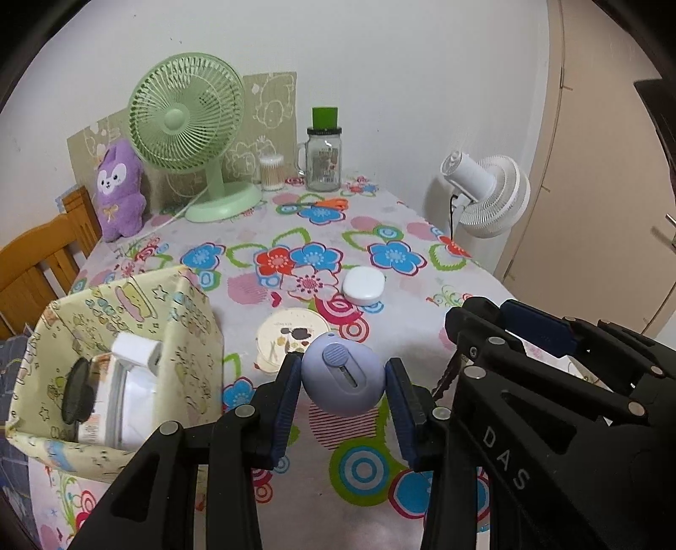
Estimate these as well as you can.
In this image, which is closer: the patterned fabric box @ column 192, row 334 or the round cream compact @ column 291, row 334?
The patterned fabric box.

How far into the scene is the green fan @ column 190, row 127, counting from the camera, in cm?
28.3 cm.

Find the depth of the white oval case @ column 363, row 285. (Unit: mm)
288 mm.

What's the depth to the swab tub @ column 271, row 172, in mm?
518 mm.

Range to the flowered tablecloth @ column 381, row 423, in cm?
19.3 cm.

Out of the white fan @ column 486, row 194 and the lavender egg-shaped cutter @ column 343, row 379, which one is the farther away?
The white fan.

